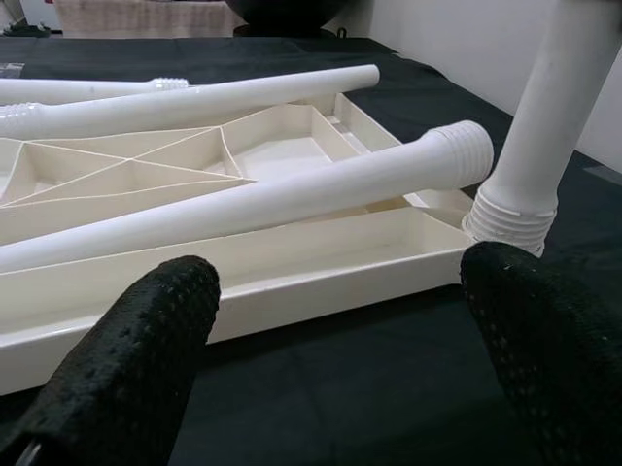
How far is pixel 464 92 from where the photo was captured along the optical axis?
61.5cm

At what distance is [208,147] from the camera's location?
1.114 feet

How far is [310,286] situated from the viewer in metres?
0.193

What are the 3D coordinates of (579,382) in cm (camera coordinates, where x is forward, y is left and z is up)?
(6.1, -4.2, -2.3)

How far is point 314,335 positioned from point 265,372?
0.032m

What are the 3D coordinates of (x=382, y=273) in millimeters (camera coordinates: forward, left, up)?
(207, -36, -20)

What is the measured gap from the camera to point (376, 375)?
0.192 metres

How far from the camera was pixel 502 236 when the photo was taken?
0.237 meters

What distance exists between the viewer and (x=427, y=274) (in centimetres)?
22.0

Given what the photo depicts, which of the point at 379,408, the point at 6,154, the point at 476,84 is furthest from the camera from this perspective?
the point at 476,84

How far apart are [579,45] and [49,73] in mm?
609

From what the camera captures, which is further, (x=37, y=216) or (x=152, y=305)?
(x=37, y=216)

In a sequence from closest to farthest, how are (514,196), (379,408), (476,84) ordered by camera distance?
1. (379,408)
2. (514,196)
3. (476,84)

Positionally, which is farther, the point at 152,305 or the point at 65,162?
the point at 65,162

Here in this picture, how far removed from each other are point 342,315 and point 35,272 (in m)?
0.155

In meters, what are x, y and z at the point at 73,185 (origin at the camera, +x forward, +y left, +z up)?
(0.250, 0.153, 0.031)

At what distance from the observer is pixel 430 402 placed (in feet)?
0.593

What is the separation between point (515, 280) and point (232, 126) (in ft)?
1.043

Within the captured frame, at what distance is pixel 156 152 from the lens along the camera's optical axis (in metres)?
0.309

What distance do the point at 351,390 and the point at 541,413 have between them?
0.125m

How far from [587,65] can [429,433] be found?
0.621 ft

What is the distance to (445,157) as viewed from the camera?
9.91 inches

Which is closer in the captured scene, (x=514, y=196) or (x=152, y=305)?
(x=152, y=305)
